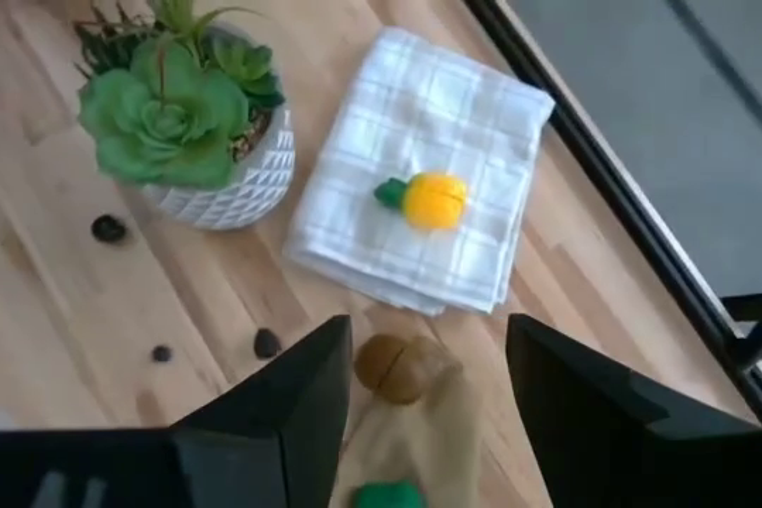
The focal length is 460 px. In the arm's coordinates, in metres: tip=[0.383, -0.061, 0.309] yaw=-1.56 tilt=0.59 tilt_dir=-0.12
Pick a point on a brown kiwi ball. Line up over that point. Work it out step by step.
Brown kiwi ball: at (398, 369)
Spot straight below the gripper: (376, 351)
Error right in the picture ≈ 0.018 m
Error up in the picture ≈ -0.014 m
Picture right, in the arm's axes = (cos(yaw), sin(yaw)) = (cos(-1.56), sin(-1.56)) = (0.011, -1.000)
Picture up, in the arm's axes = (-sin(yaw), cos(yaw)) = (1.000, 0.011)
Move = error right × picture right + error up × picture up = 0.018 × (0.011, -1.000) + (-0.014) × (1.000, 0.011) = (-0.014, -0.018) m
Target = tip + move = (0.383, -0.061) + (-0.014, -0.018) = (0.369, -0.079) m
Distance to move = √((-0.014)² + (-0.018)²) = 0.023 m
Lined up already (within 0.02 m)? 0.023 ≥ 0.02, so no
